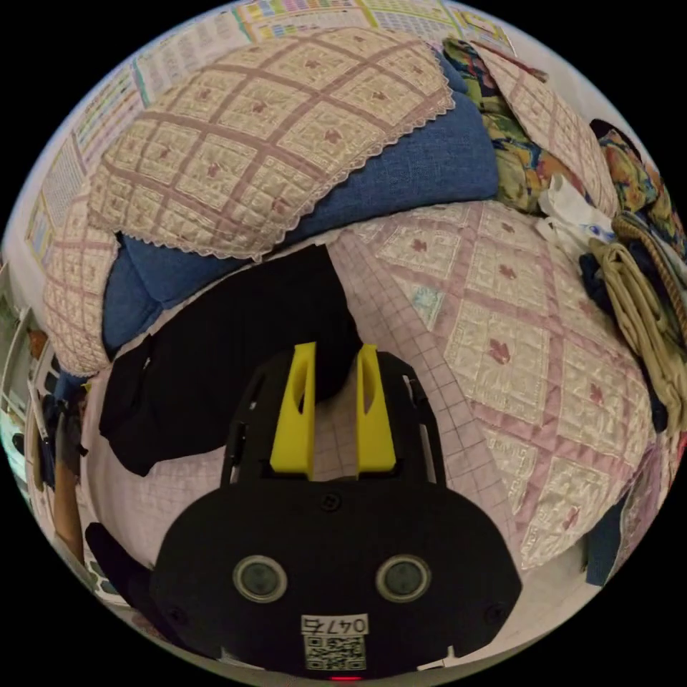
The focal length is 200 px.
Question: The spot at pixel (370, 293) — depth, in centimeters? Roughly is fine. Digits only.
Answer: 33

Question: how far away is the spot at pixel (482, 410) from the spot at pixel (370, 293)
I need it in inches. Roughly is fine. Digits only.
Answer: 10

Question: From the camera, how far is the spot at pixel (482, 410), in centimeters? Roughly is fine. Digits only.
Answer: 22

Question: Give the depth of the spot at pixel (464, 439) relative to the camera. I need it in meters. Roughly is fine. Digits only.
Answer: 0.18

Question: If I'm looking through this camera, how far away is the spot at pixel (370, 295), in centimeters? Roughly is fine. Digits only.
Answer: 32

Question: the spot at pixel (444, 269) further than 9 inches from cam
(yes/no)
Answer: Yes.

